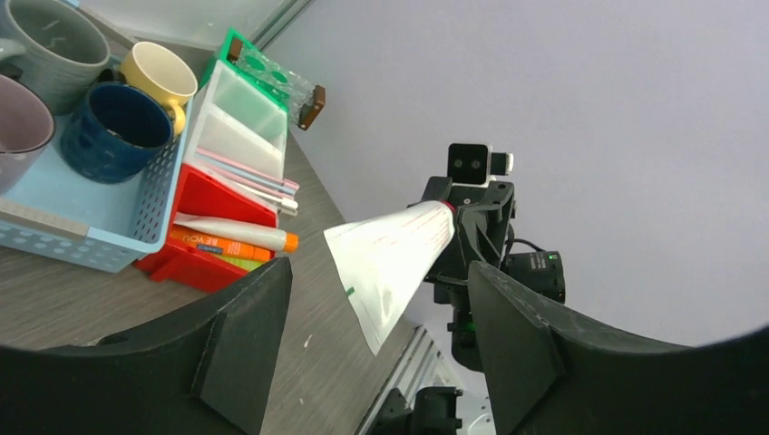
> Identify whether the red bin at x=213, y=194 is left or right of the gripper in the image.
Left
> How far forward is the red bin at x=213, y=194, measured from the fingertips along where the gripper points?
Approx. 26.7 centimetres
